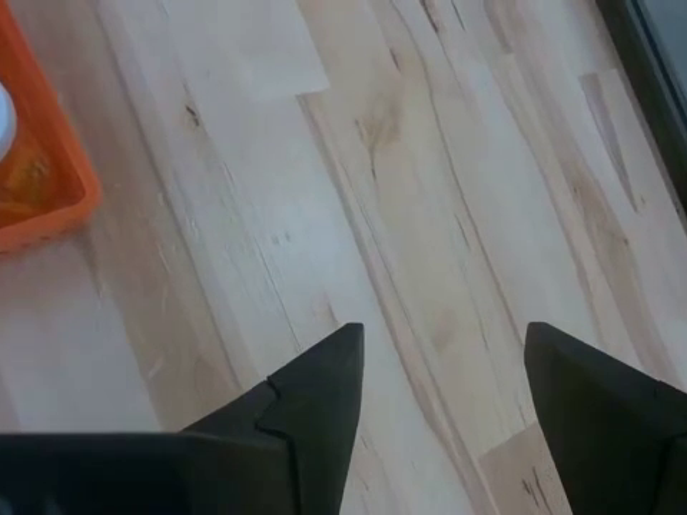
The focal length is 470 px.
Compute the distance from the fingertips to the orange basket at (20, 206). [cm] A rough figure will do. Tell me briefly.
14cm from the fingertips.
